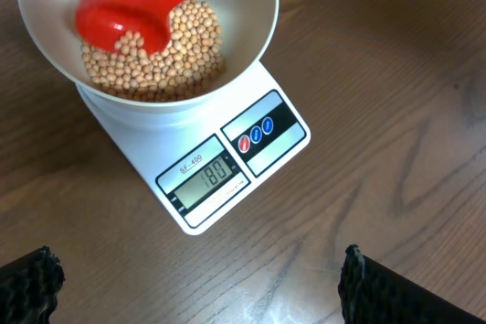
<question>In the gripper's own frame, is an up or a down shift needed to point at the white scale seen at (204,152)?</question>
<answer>Down</answer>
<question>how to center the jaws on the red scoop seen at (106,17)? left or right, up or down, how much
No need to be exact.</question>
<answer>7 centimetres left, 7 centimetres up</answer>
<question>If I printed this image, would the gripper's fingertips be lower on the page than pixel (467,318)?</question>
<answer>No</answer>
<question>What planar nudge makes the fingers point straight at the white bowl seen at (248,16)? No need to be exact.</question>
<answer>4 centimetres right, 7 centimetres up</answer>
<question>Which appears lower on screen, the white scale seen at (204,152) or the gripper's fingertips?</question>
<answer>The gripper's fingertips</answer>
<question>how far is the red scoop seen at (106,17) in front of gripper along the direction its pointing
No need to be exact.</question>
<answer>17 centimetres</answer>
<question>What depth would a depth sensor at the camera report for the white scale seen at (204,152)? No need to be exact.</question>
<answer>26 centimetres</answer>
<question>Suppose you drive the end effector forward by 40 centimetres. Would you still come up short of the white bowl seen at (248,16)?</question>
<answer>No</answer>
